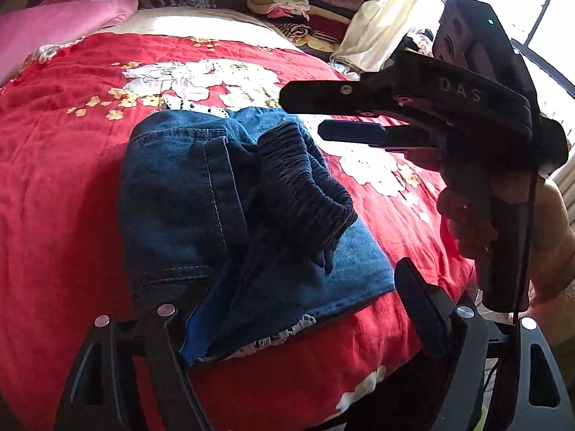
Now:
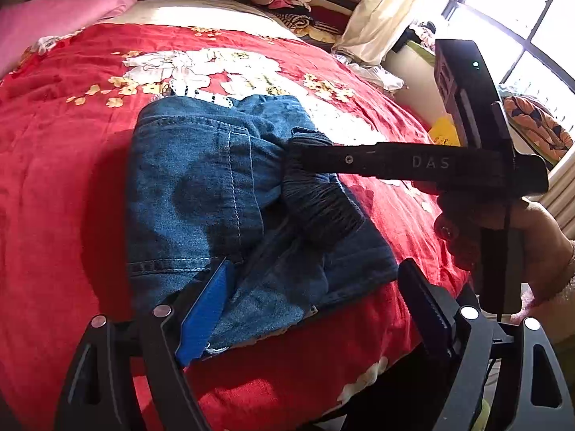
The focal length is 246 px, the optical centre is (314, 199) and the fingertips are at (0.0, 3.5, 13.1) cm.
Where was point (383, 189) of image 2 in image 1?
[380, 201]
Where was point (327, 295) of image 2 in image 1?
[325, 306]
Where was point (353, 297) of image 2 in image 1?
[350, 308]
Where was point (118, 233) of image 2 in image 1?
[117, 245]
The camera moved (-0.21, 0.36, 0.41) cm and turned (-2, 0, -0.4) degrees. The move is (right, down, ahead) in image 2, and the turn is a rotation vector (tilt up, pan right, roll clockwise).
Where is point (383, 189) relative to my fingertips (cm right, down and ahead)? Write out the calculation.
In image 1: (380, 201)
Lens distortion: small
Corrected for the turn = (380, 201) rotated by (2, 0, 0.4) degrees = (380, 193)
Shift in y = 193 − 189 = 4 px, too small to triangulate
Depth by eye ≈ 28.0 cm
Right of the camera ≈ 8.0 cm
Down from the camera ≈ -1.2 cm
Offset = (right, down, depth) − fingertips = (8.0, -1.2, 28.0) − (0.0, 3.5, 13.1) = (8.0, -4.7, 14.9) cm
Between the fingers? no
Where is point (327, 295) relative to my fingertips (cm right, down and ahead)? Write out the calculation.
In image 1: (325, 306)
Lens distortion: small
Corrected for the turn = (325, 306) rotated by (2, 0, 0.4) degrees = (324, 296)
Shift in x = 324 − 327 = -3 px, too small to triangulate
Depth by eye ≈ 15.1 cm
Right of the camera ≈ 0.9 cm
Down from the camera ≈ 6.2 cm
Offset = (right, down, depth) − fingertips = (0.9, 6.2, 15.1) − (0.0, 3.5, 13.1) = (0.9, 2.7, 2.0) cm
Between the fingers? no
